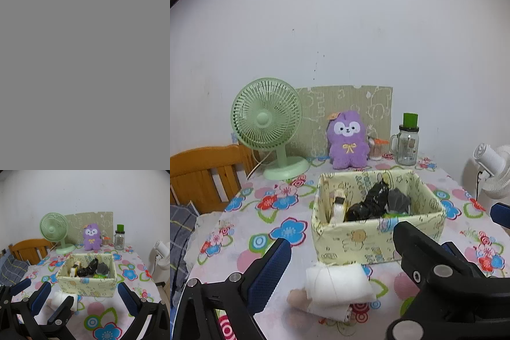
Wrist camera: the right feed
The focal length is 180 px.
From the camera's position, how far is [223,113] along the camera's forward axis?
62.3 centimetres

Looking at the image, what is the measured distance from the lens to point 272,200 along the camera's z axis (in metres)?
0.455

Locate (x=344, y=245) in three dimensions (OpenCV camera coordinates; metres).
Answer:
(0.005, 0.103, 0.230)

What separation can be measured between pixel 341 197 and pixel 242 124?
1.172ft

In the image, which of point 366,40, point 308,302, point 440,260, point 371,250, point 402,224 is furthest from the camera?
point 366,40

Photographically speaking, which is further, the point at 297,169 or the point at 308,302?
the point at 297,169

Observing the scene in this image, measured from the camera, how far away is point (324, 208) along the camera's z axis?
0.998 feet

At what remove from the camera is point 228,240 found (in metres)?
0.316

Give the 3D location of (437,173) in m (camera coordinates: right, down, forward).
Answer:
(0.333, 0.008, 0.542)

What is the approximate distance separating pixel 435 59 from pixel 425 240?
0.791 m

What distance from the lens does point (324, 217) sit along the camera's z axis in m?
0.283

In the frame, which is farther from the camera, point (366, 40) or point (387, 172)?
point (366, 40)

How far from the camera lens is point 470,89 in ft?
1.999

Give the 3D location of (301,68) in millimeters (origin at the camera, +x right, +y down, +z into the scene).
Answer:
(-159, -386, 588)

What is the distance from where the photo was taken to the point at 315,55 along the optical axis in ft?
1.870

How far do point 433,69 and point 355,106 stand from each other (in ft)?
1.226

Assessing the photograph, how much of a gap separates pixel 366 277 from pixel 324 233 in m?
0.095

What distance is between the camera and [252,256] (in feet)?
0.923

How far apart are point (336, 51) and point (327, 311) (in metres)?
0.740

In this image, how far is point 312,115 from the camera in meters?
0.668

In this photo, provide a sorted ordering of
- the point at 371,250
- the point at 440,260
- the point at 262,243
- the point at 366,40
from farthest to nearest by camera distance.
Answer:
the point at 366,40, the point at 262,243, the point at 371,250, the point at 440,260

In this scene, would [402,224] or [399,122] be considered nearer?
[402,224]

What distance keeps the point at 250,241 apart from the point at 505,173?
950 millimetres
